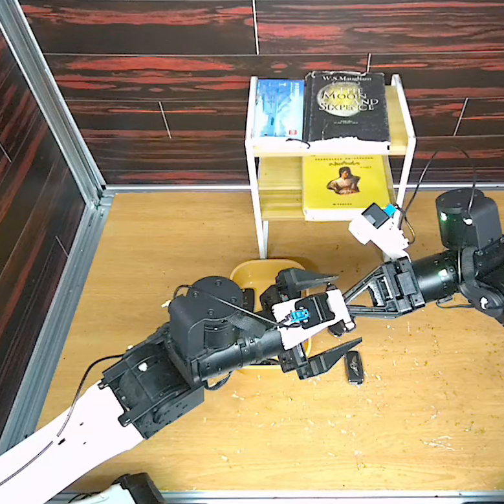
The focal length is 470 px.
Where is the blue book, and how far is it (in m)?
(281, 104), 0.894 m
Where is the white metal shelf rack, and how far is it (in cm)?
(275, 167), 107.6 cm
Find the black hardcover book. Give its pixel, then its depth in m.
(338, 105), 0.884 m
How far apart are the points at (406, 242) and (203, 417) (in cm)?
51.7
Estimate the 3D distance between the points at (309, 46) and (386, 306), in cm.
60.1
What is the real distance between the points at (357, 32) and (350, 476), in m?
0.813
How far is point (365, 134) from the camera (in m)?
0.830
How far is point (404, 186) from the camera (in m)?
0.895
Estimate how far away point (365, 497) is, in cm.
78.9
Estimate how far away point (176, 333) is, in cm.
48.0
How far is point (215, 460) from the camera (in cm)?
82.4
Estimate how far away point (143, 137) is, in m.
1.139
